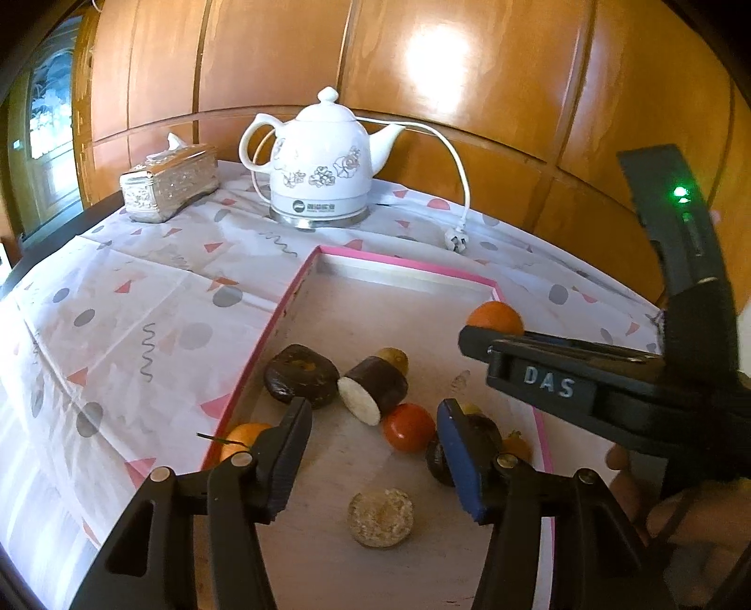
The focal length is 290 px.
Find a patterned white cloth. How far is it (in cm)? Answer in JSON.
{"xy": [131, 335], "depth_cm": 19.4}
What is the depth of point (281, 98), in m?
0.409
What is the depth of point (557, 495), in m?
0.060
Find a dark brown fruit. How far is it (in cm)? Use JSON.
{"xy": [298, 371], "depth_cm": 16.5}
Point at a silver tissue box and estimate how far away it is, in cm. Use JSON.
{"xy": [178, 176], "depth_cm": 35.3}
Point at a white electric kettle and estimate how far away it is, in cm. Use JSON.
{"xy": [324, 162], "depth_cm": 31.2}
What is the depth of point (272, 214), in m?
0.387
